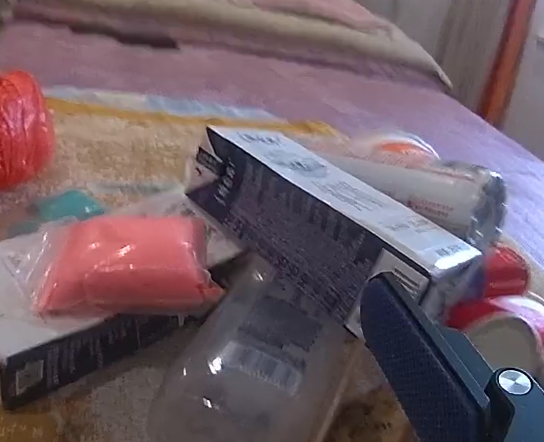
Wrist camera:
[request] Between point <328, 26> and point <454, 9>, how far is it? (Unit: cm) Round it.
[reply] 128 centimeters.
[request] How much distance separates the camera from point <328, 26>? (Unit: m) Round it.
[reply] 1.71 meters.
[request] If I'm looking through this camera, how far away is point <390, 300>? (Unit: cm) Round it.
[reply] 11 centimeters.
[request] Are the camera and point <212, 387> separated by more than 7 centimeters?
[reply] Yes.
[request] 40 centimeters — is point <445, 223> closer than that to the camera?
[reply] Yes.
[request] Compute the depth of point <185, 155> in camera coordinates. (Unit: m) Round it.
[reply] 0.34 meters.
